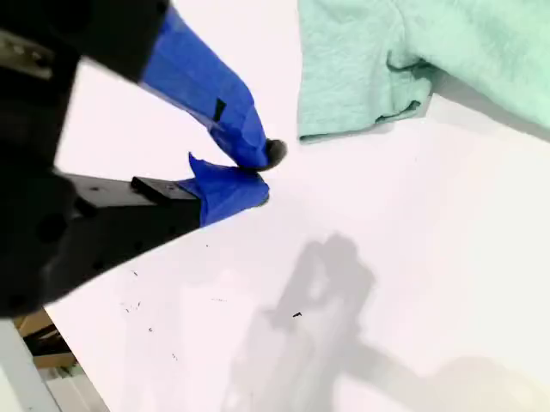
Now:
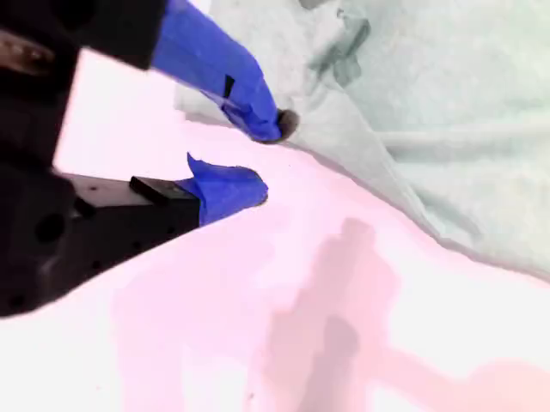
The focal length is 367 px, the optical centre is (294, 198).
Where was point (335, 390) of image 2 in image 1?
[403, 339]
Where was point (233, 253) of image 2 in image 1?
[312, 179]
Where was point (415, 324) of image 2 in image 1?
[530, 293]
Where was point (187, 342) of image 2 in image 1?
[241, 257]
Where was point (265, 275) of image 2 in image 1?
[346, 207]
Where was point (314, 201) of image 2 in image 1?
[433, 137]
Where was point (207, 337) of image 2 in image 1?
[264, 257]
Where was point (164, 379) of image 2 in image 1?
[208, 287]
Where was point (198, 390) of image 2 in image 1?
[243, 304]
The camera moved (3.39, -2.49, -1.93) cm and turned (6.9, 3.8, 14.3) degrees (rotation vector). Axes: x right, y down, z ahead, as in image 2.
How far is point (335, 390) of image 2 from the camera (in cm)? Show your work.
In image 1: (403, 339)
Lens distortion: too large to triangulate
Estimated depth ≈ 17.0 cm
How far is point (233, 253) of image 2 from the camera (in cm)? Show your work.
In image 1: (312, 179)
Lens distortion: too large to triangulate
Estimated depth ≈ 22.4 cm
